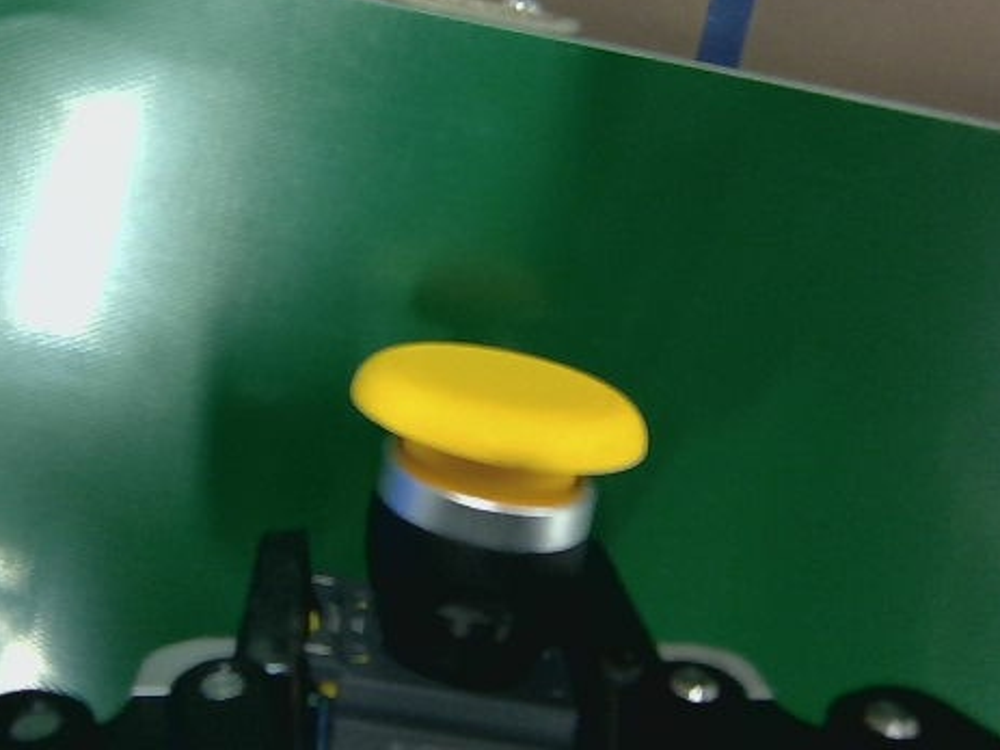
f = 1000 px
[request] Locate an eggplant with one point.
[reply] I can't spot any eggplant.
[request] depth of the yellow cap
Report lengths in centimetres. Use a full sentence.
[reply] The camera depth at the yellow cap is 13.8 cm.
